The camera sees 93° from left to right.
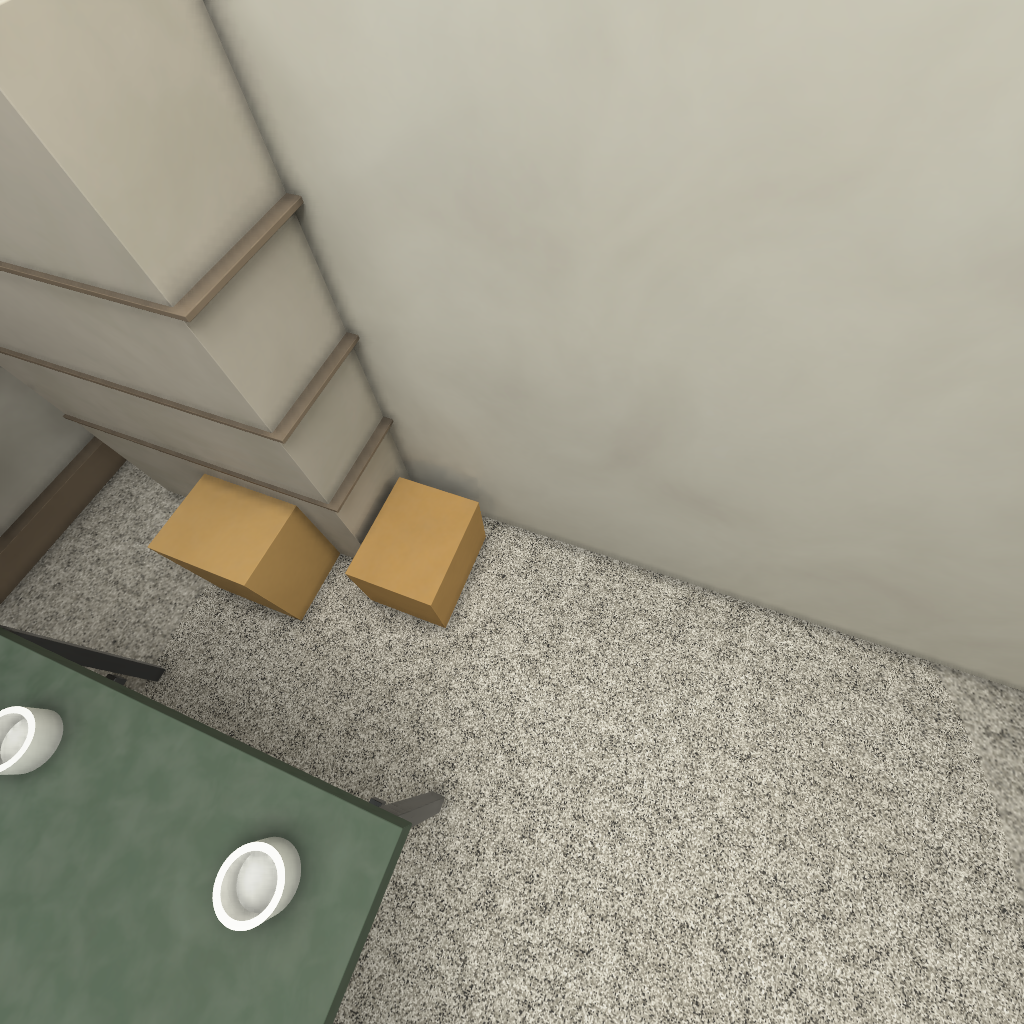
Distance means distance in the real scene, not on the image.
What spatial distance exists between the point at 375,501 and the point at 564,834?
105.7 centimetres

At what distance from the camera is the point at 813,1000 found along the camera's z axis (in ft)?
3.588

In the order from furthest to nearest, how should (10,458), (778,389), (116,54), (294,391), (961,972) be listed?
(10,458) > (961,972) > (294,391) > (778,389) > (116,54)

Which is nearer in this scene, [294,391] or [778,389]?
[778,389]

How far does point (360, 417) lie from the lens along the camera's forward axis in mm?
1245

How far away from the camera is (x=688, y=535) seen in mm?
1307

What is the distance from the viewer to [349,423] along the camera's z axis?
3.958ft

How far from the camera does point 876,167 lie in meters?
0.516

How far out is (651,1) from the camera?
1.547ft

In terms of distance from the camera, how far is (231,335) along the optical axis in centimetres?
80.4

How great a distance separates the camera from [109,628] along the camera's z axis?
1564 mm

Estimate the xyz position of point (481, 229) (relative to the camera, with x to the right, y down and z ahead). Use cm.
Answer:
(-4.8, -44.1, 74.8)

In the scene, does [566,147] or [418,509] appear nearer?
[566,147]

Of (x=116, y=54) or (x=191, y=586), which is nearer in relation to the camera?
(x=116, y=54)

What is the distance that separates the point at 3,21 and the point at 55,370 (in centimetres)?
83.9

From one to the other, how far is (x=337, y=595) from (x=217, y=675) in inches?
16.42

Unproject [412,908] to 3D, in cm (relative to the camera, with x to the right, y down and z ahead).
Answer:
(-24.9, 99.1, 119.9)

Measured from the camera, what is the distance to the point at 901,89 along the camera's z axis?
46.1cm

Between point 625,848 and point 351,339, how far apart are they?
1425 mm

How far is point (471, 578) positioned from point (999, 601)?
4.358ft

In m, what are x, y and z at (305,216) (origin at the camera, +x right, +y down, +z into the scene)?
(-0.366, -0.524, 0.851)

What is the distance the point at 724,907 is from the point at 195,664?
1.621 metres

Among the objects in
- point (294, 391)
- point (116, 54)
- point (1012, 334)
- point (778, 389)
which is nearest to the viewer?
point (116, 54)
